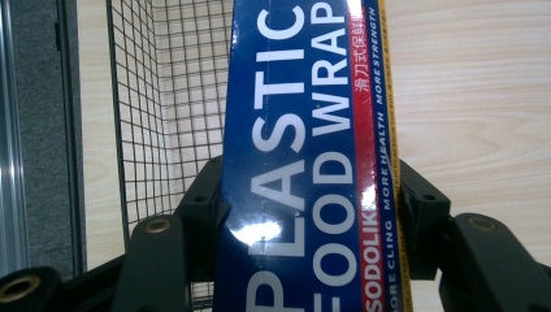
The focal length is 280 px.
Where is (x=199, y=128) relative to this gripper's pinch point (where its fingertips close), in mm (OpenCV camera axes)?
(-78, -33, 140)

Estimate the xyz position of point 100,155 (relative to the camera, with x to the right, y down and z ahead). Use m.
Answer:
(-0.157, -0.001, 0.252)

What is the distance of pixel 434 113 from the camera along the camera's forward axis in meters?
0.253

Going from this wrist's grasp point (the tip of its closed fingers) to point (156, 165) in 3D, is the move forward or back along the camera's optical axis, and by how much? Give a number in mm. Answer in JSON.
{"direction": "forward", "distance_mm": 137}

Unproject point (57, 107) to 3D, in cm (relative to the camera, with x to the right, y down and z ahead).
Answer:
(-72.9, -16.4, 93.5)

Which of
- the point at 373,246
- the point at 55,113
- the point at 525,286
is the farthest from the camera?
the point at 55,113

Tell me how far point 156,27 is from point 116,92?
10.9 centimetres

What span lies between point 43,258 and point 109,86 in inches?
38.66

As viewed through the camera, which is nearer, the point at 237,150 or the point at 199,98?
the point at 237,150

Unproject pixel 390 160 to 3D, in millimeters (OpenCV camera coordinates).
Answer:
(32, 1, 78)

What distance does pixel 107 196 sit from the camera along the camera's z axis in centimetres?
25.0

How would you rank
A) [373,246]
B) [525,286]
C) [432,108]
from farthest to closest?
[432,108] → [373,246] → [525,286]

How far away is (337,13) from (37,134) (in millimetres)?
1174

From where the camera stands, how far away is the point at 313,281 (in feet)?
0.230

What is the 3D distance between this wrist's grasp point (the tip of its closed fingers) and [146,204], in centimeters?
17.9

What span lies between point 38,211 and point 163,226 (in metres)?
1.153

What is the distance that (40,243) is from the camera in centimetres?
91.8

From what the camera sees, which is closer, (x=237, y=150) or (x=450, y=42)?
(x=237, y=150)

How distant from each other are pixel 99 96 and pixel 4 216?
0.971m

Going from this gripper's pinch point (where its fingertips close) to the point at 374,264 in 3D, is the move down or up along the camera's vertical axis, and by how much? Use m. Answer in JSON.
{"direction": "down", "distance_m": 0.020}

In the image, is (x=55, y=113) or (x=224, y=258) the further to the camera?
(x=55, y=113)

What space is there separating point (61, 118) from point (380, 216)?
3.751 ft

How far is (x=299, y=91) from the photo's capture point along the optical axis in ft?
0.276

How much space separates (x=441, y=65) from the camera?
10.07 inches

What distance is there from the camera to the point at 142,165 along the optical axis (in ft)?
0.821

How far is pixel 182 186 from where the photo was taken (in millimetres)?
251

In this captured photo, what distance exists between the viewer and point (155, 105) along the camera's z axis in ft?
0.834
